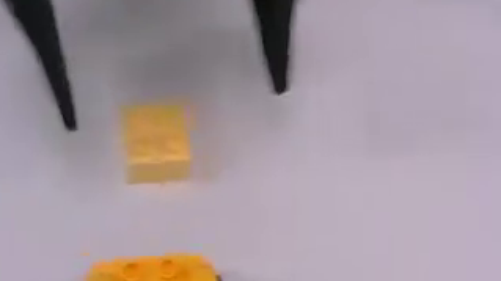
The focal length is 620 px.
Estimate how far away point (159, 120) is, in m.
0.310
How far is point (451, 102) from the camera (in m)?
0.362
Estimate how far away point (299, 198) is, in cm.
31.7
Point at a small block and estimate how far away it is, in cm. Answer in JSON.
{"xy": [156, 145], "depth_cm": 30.2}
